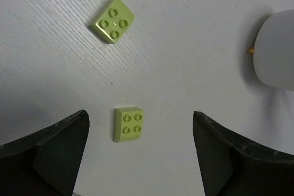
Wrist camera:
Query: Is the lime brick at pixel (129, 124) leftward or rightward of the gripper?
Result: left
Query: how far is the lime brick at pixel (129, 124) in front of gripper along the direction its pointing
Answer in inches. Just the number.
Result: 2.2
